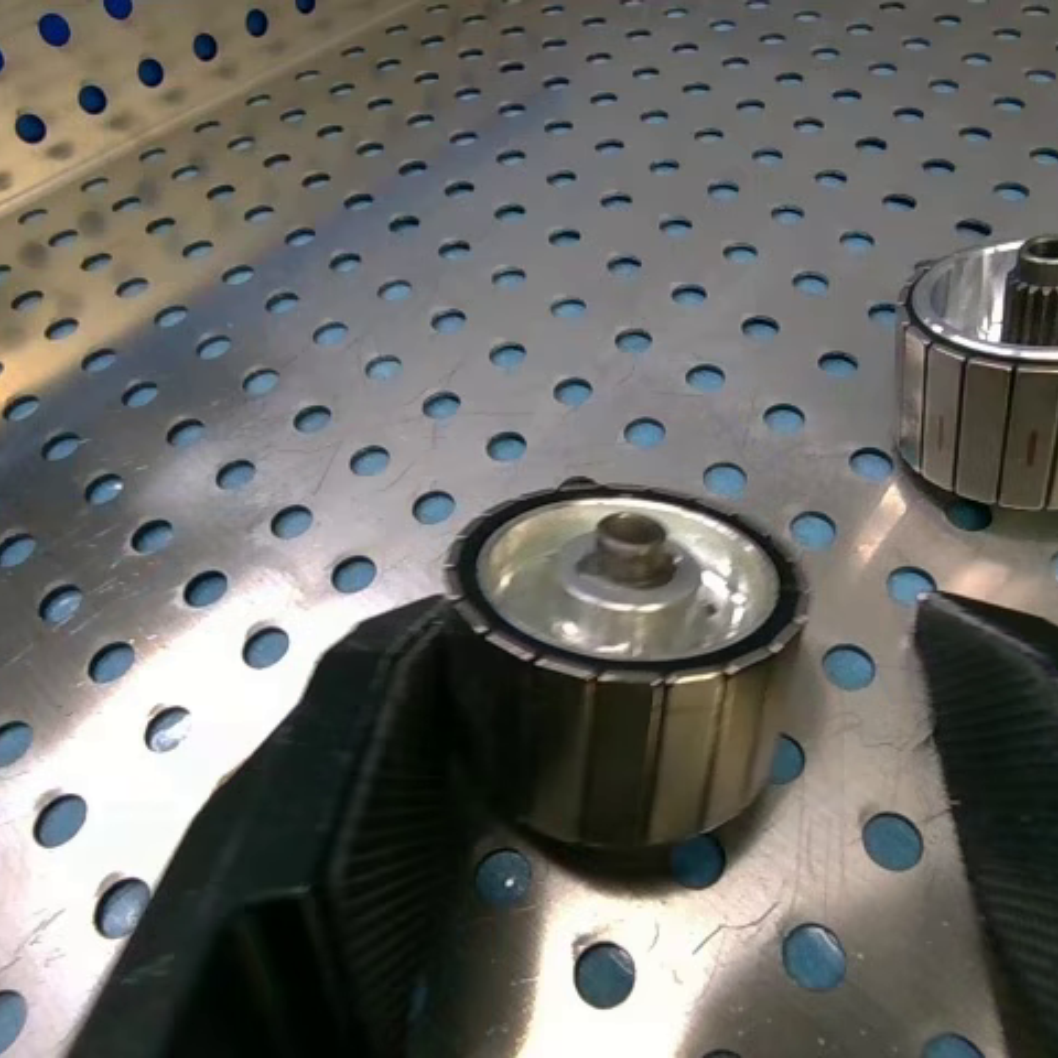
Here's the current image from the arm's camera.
From this photo, how wide is the metal roller at (x=629, y=618)? -> ~3.2 cm.
